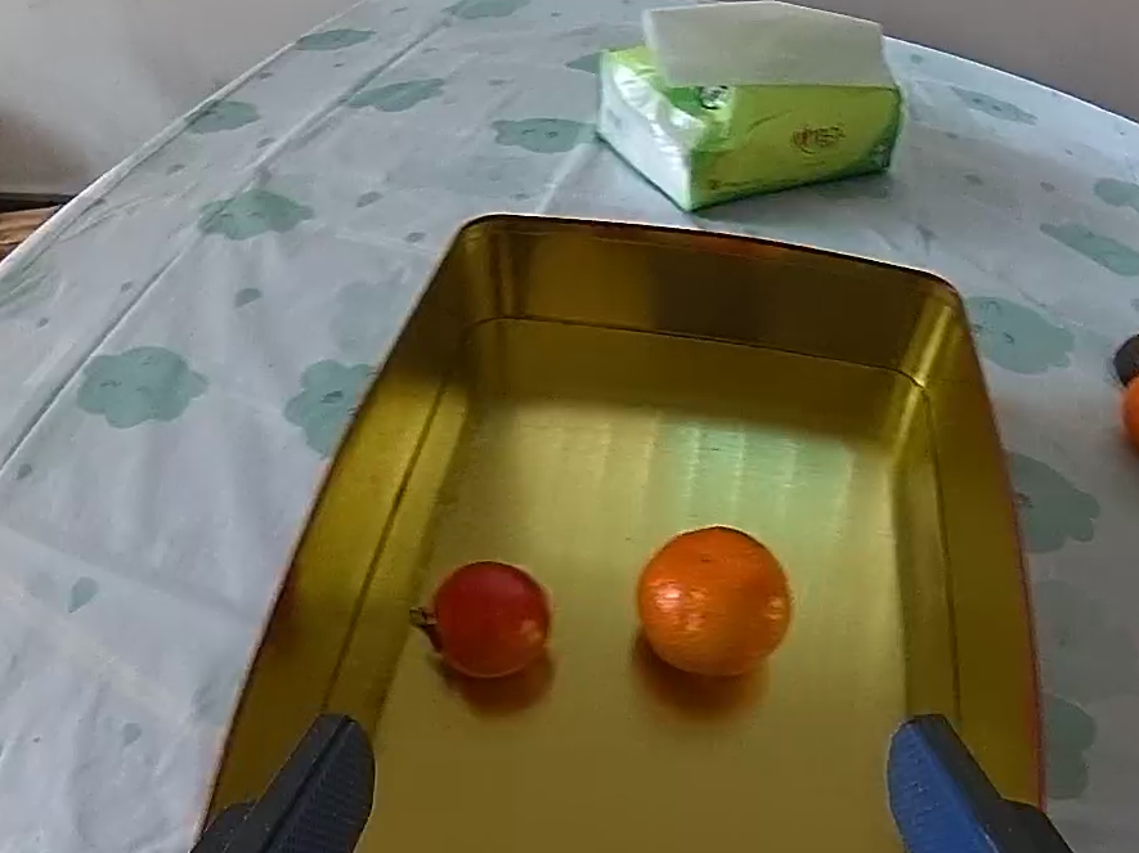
Input: How about the smooth red tomato, does it exceed 20 mm across? Yes or no?
Output: yes
Input: I'm trying to tell which is farther from the camera, the tin or the green plastic tissue pack. Answer in a sentence.
Output: Comparing the green plastic tissue pack and the tin, the more distant object is the green plastic tissue pack.
Input: Report the depth value at the smooth red tomato. Answer in a sentence.
Output: Seen from the camera, the smooth red tomato lies at a depth of 197 mm.
